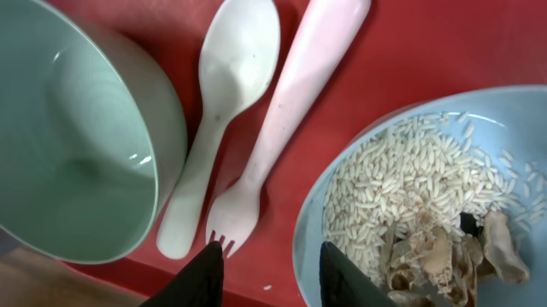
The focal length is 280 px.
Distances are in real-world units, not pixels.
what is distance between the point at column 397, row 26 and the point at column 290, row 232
11.4 cm
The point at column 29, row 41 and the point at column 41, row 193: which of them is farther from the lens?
the point at column 41, row 193
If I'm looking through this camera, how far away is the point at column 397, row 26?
10.9 cm
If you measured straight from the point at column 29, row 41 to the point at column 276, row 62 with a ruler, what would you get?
11.4 cm
